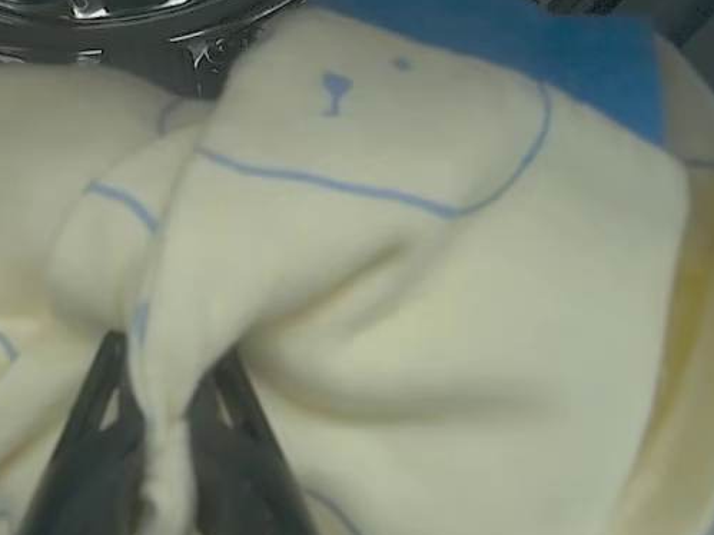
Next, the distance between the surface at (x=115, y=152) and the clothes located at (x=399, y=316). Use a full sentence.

A string stretched from the surface at (x=115, y=152) to the clothes located at (x=399, y=316) would measure 6.8 centimetres.

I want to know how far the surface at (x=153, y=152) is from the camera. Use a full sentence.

Relative to the camera, the surface at (x=153, y=152) sits at a depth of 13.6 centimetres.

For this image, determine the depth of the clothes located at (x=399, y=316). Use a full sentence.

The z-distance from the camera to the clothes located at (x=399, y=316) is 15.0 centimetres.

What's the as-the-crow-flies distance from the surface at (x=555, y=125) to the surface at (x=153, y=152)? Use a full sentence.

The segment joining the surface at (x=555, y=125) and the surface at (x=153, y=152) has a length of 8.7 centimetres.

